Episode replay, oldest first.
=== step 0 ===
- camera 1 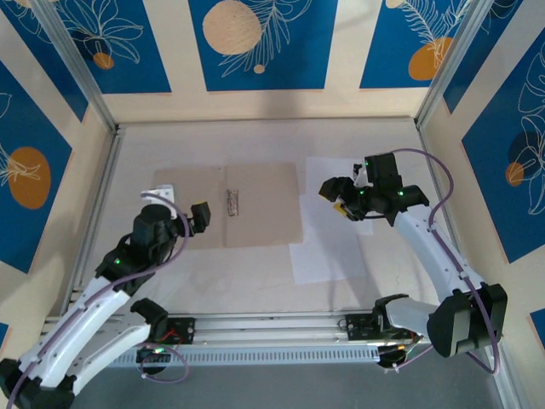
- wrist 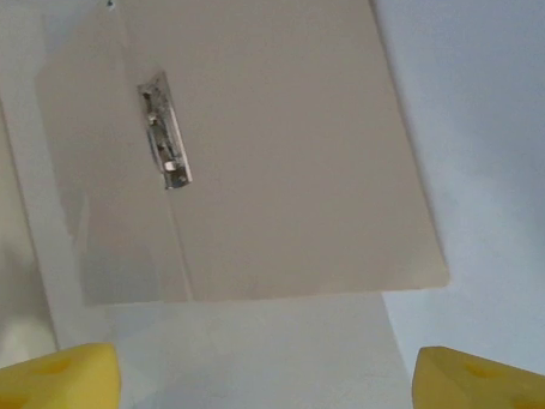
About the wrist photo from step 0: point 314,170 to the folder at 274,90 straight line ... 6.3 centimeters.
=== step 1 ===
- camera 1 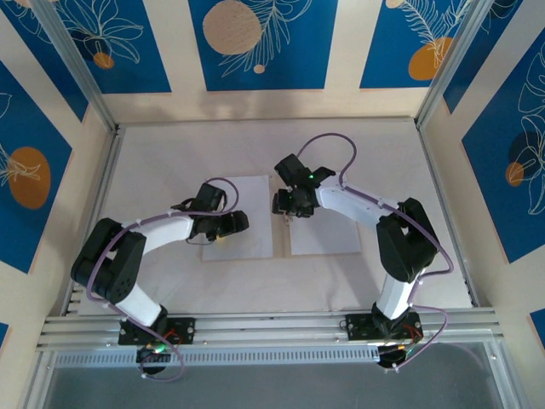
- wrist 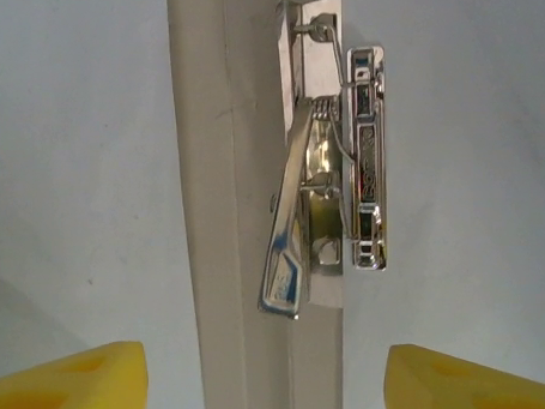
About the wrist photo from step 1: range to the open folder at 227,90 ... 15.6 centimeters.
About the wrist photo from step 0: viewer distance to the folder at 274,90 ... 32.2 centimeters.
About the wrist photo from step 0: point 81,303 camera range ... 63.0 centimeters.
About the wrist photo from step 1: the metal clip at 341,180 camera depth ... 15.2 centimeters.
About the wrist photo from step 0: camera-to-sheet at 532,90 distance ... 21.6 centimeters.
